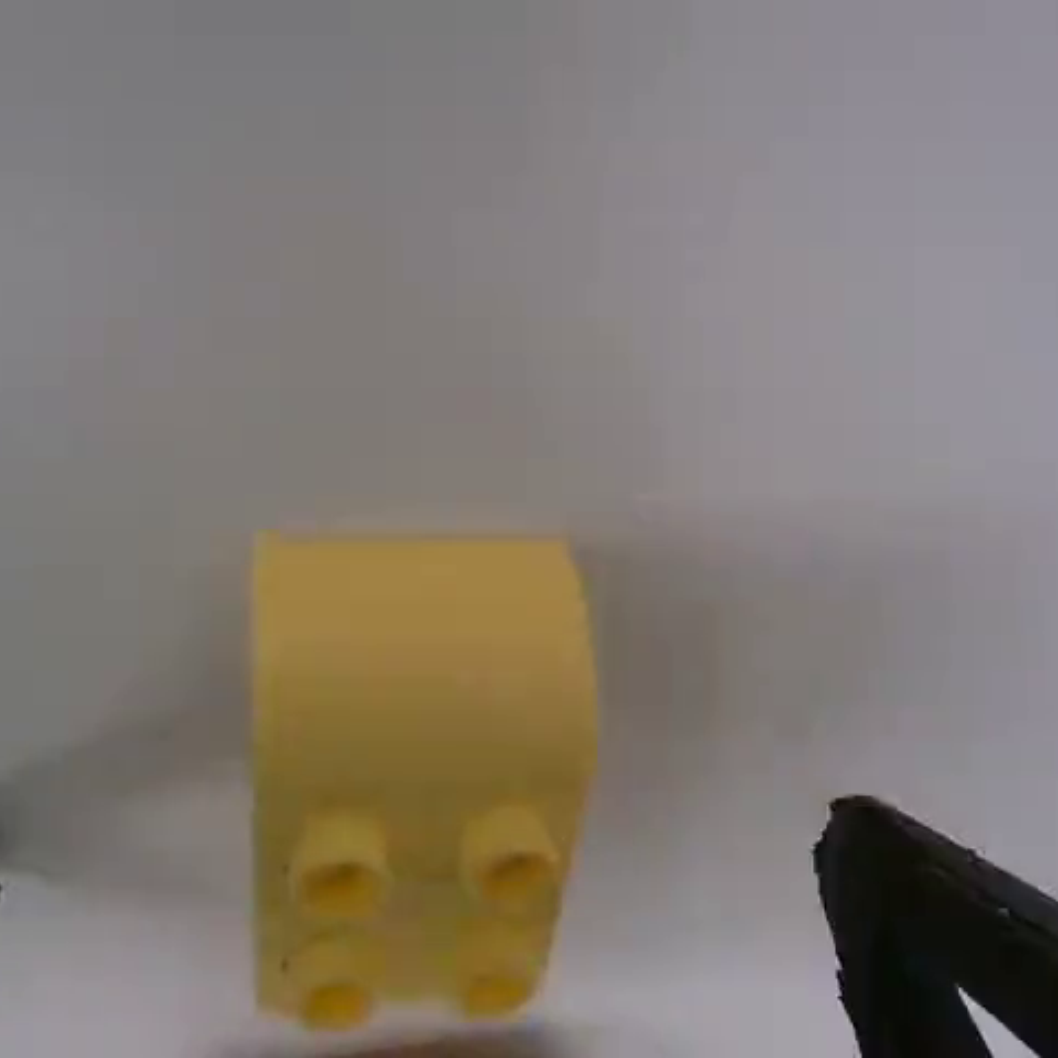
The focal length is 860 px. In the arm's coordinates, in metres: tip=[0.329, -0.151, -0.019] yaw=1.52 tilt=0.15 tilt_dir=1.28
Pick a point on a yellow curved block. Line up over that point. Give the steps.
Yellow curved block: pixel (428, 752)
Going straight down, the gripper lands at: (409, 849)
Offset right in the image ≈ 0.001 m
Offset up in the image ≈ 0.022 m
Image right, in the arm's axes = (cos(yaw), sin(yaw)) = (cos(1.52), sin(1.52)) = (0.051, 0.999)
Image up, in the arm's axes = (-sin(yaw), cos(yaw)) = (-0.999, 0.051)
Move = offset right * image right + offset up * image up = 0.001 * (0.051, 0.999) + 0.022 * (-0.999, 0.051) = (-0.022, 0.002) m
Target = tip + move = (0.329, -0.151) + (-0.022, 0.002) = (0.307, -0.149) m
Length of the move = sqrt((-0.022)^2 + 0.002^2) = 0.022 m
Lined up before the move (within 0.02 m)? 0.022 >= 0.02, so no
